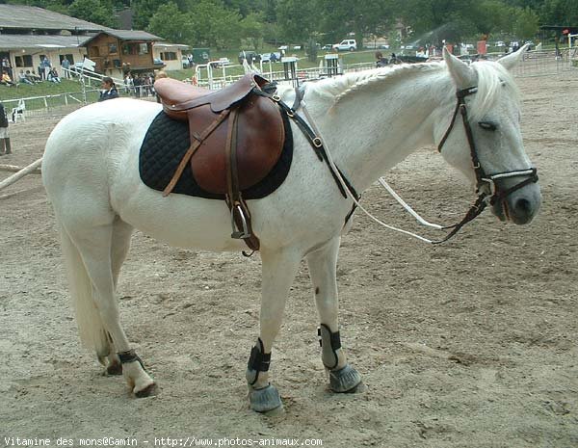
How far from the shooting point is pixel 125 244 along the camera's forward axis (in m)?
3.79

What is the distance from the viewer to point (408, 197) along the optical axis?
7.41 metres

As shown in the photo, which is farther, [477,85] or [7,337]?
[7,337]

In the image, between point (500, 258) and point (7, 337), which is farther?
point (500, 258)

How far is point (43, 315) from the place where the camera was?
483 centimetres

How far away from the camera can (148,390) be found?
352 cm

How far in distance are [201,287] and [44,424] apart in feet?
6.93

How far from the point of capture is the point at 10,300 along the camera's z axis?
17.0 feet

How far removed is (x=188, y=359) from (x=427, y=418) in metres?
1.73

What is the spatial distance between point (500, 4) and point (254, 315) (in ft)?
68.2

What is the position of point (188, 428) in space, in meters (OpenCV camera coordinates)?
(-0.57, 1.16, 3.13)

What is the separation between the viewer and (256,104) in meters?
2.97

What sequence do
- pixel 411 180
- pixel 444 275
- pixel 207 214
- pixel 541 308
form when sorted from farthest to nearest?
pixel 411 180 > pixel 444 275 > pixel 541 308 > pixel 207 214

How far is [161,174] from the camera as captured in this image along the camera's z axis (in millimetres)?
3078

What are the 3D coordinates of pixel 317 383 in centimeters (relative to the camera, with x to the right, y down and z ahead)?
(18, 103, 357)

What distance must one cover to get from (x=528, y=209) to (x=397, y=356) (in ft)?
5.04

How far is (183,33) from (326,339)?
5943 centimetres

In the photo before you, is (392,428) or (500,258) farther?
(500,258)

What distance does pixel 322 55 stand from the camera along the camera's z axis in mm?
26062

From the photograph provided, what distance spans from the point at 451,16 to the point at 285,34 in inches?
394

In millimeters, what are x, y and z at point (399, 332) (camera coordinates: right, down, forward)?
(814, 803, 4082)

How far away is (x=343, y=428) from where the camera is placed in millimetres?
3039

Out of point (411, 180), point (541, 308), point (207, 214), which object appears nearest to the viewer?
point (207, 214)
